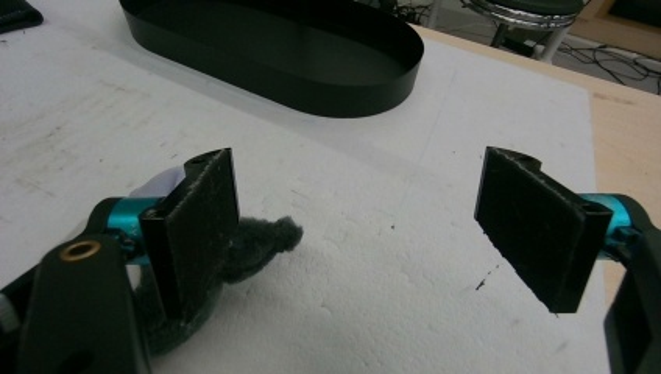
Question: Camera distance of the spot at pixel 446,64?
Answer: About 0.339 metres

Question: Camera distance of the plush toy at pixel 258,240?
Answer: About 0.144 metres

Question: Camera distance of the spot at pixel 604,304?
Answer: About 0.180 metres

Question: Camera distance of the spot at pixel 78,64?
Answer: About 0.283 metres

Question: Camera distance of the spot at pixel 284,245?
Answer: About 0.150 metres

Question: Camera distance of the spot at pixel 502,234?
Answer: About 0.098 metres

